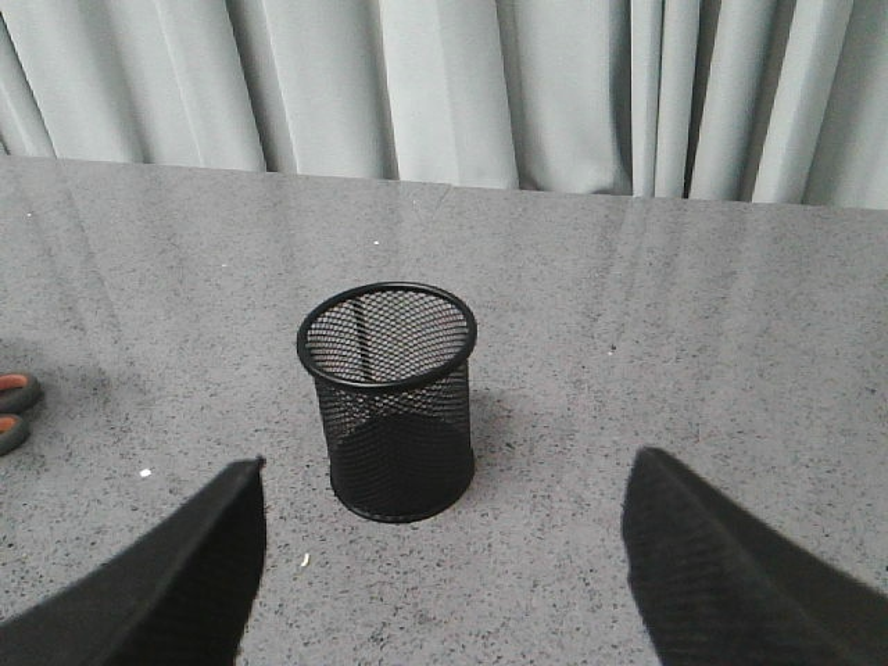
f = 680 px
What lateral offset do the fingertips have to make up to be aligned with the scissors? Left 27.9 centimeters
